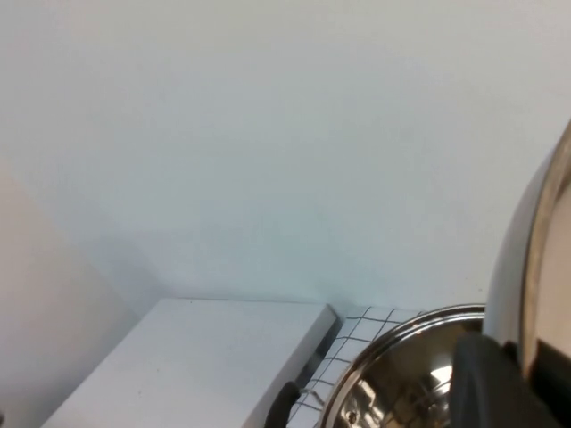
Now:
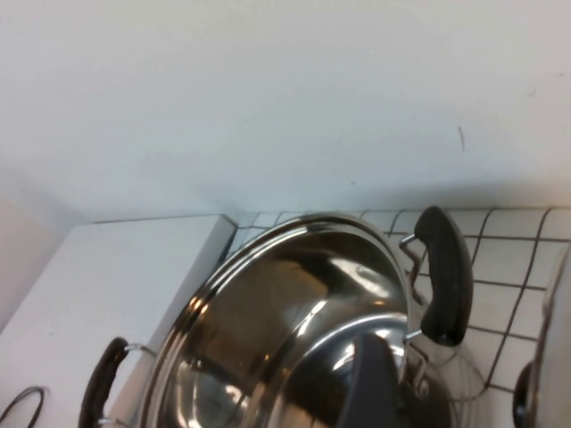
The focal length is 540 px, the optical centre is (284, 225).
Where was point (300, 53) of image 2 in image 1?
[472, 179]
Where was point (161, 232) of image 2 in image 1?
[260, 313]
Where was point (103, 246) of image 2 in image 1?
[194, 319]
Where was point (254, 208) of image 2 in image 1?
[365, 301]
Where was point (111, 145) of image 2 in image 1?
[248, 229]
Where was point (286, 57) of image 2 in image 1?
[458, 180]
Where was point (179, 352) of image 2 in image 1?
[340, 404]
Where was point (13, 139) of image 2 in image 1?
[151, 213]
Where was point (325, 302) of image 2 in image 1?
hidden
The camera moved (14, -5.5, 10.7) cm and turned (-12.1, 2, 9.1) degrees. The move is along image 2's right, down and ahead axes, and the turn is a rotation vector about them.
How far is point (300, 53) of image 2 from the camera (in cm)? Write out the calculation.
Same point in image 1: (472, 179)
Lens distortion: small
Without the rotation = (472, 179) rotated by (12.1, -2, -9.1) degrees = (440, 33)
Parallax in x = 440 - 300 = 140 px
Pixels from centre = 440 - 284 = 156 px
Depth = (focal length * move right - pixels from centre * move ahead) / parallax = (540 * 14 - 156 * 10.7) / 140 = (7560 - 1669.2) / 140 = 5890.8 / 140 = 42.1 cm
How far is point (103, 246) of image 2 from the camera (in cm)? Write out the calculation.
Same point in image 1: (194, 319)
Lens distortion: small
Without the rotation = (194, 319) rotated by (12.1, -2, -9.1) degrees = (183, 219)
Parallax in x = 183 - 103 = 80 px
Pixels from centre = 183 - 284 = -101 px
Depth = (focal length * move right - pixels from centre * move ahead) / parallax = (540 * 14 - (-101) * 10.7) / 80 = (7560 - (-1080.7)) / 80 = 8640.7 / 80 = 108.0 cm
